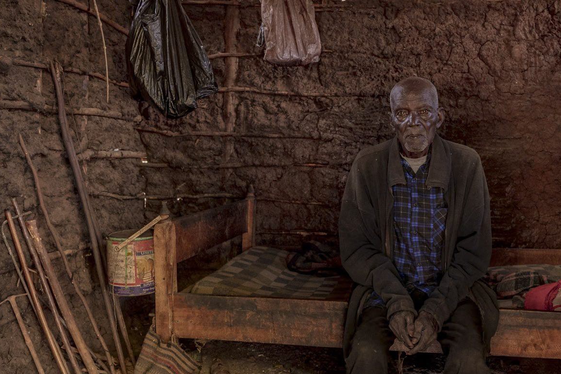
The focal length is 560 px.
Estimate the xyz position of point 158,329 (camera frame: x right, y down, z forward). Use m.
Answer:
(-0.67, 0.82, 3.31)

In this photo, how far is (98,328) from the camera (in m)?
3.76

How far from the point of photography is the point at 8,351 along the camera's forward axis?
3.19 m

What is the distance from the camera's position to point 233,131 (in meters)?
4.61

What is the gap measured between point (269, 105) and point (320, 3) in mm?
889

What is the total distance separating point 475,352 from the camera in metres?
2.33

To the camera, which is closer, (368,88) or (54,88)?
(54,88)

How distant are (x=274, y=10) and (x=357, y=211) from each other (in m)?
1.99

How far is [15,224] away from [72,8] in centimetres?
141

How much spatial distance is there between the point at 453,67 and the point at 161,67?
2125 millimetres

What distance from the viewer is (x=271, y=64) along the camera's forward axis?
14.9 feet

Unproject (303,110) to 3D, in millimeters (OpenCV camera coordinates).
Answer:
(213, -608, 4497)

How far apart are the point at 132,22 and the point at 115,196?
1.17 metres

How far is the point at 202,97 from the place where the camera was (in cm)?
424

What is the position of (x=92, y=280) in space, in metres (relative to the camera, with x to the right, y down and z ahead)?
(-1.18, 0.61, 3.84)

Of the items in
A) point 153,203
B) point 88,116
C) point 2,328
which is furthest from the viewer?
point 153,203

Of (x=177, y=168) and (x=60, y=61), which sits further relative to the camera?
(x=177, y=168)

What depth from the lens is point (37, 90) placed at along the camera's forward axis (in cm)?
346

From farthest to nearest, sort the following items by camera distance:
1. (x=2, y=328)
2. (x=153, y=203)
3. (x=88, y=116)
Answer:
(x=153, y=203) → (x=88, y=116) → (x=2, y=328)

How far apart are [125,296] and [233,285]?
2.66 feet

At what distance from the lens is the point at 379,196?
9.68 feet

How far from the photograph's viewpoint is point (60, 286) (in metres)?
3.41

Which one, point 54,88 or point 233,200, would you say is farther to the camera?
point 233,200
